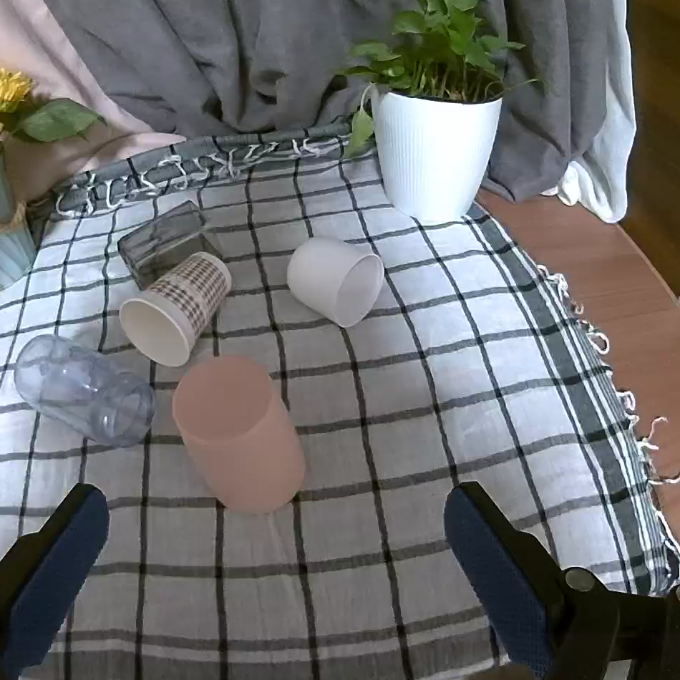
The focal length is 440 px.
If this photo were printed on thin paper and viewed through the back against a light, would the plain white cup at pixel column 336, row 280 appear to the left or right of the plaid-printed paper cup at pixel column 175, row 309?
left
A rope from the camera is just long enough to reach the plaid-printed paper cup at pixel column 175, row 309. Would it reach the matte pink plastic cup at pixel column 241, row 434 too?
yes
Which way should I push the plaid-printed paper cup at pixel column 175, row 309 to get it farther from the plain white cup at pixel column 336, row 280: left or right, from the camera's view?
left
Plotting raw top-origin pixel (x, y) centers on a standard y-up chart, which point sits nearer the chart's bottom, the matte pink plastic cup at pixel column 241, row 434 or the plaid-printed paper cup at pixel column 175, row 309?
the plaid-printed paper cup
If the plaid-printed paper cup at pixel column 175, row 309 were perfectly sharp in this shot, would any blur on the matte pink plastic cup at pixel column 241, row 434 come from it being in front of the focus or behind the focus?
in front of the focus
